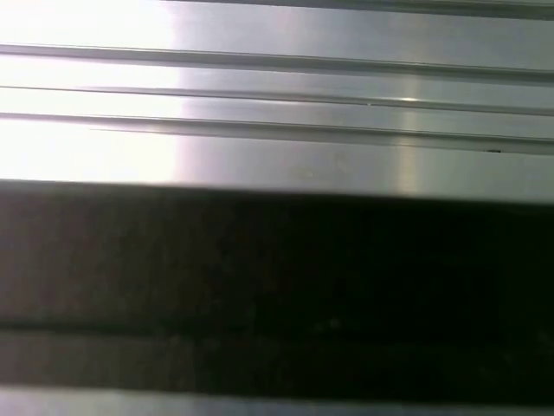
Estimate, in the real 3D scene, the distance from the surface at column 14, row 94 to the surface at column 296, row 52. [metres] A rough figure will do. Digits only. 0.17
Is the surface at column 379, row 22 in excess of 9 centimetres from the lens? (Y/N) Y
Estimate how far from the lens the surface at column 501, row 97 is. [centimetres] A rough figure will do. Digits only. 19
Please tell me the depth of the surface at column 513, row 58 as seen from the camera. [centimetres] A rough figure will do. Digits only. 19
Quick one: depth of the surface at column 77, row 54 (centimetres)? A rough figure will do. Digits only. 20
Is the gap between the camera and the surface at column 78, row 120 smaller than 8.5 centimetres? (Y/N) N
